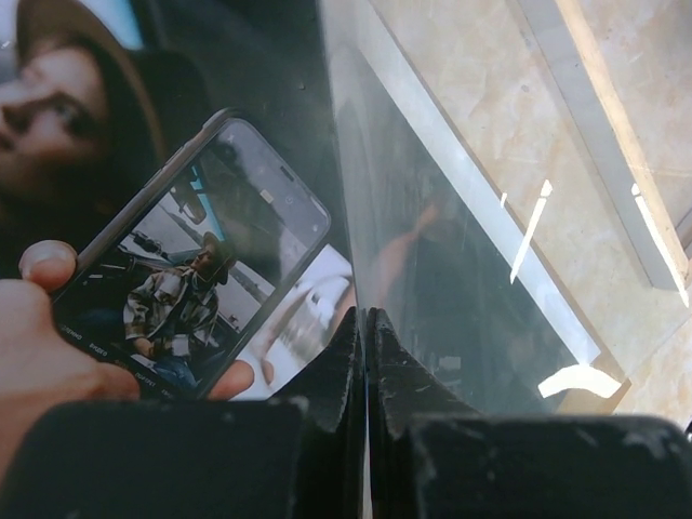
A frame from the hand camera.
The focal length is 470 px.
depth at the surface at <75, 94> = 17 cm
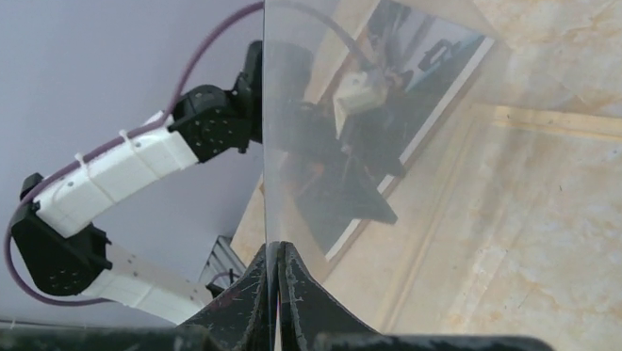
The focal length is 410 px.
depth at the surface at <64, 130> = 73 cm
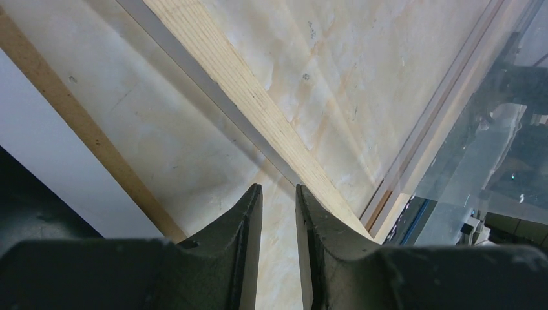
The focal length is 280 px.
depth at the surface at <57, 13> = 8 cm
